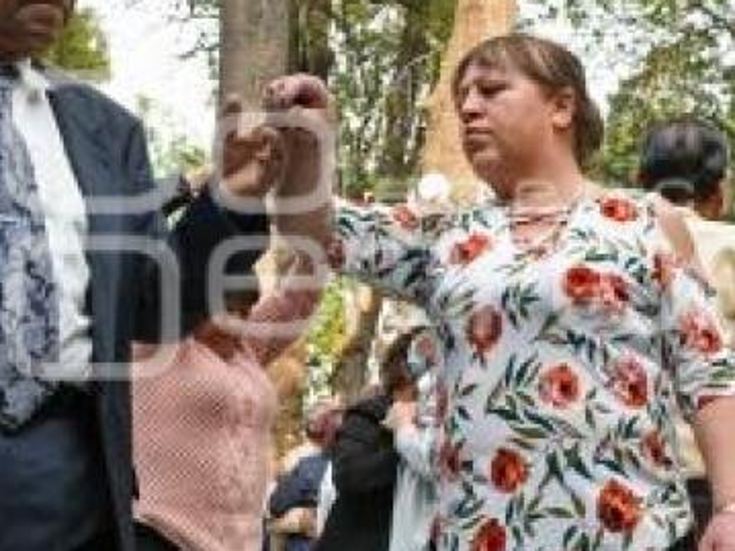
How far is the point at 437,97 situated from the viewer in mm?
15809

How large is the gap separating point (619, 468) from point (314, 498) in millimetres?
10577

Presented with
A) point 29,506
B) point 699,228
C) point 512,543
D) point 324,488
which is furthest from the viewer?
point 324,488

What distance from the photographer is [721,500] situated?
4426mm

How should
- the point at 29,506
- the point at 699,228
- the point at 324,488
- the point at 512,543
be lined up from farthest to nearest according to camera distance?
the point at 324,488 → the point at 699,228 → the point at 512,543 → the point at 29,506

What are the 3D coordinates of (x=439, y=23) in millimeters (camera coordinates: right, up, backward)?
(802, 2821, -27637)

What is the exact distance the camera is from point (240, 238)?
162 inches

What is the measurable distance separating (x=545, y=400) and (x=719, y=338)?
1.23 feet

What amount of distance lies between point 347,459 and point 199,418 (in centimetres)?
223

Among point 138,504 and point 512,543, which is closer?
point 512,543

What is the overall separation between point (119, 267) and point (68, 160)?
0.19 metres

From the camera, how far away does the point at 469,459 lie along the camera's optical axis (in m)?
4.39

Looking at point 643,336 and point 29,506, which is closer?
point 29,506

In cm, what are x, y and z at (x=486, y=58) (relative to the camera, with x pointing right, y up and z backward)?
(23, 42, -474)

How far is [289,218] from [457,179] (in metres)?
10.9

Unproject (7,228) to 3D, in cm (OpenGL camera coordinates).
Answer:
(-54, 7, -372)

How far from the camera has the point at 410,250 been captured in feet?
15.2

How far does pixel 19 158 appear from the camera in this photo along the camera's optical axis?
12.5 ft

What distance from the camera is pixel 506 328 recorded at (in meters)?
4.40

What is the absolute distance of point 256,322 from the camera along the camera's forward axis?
642 centimetres

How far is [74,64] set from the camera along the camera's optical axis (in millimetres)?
34863

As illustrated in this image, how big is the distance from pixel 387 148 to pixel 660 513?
2322cm
